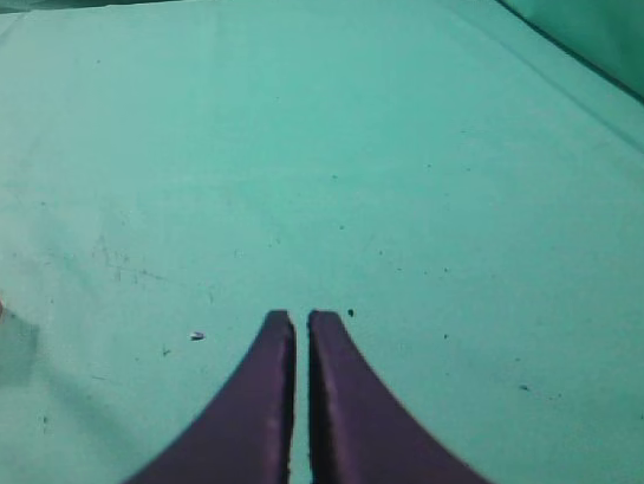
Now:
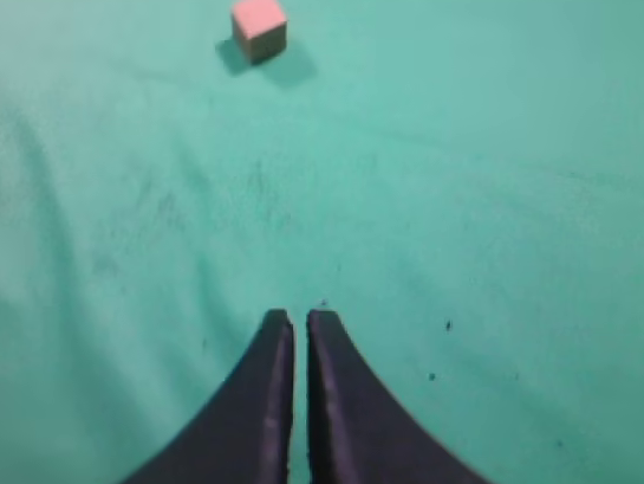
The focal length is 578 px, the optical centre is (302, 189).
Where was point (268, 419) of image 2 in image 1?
on the gripper
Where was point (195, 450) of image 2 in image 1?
on the gripper
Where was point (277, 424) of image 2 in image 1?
on the gripper
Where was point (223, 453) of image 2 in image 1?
on the gripper
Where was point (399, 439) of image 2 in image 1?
on the gripper
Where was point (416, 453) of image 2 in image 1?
on the gripper
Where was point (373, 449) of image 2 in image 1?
on the gripper
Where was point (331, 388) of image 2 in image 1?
on the gripper
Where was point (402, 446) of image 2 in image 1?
on the gripper
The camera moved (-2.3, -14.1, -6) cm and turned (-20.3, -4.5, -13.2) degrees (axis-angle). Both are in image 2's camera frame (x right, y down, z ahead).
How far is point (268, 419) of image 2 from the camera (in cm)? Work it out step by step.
Same point in image 1: it moves with the camera, so can't triangulate
Depth by eye ≈ 7.7 cm
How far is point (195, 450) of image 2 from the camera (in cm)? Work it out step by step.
Same point in image 1: it moves with the camera, so can't triangulate
Depth by eye ≈ 7.0 cm
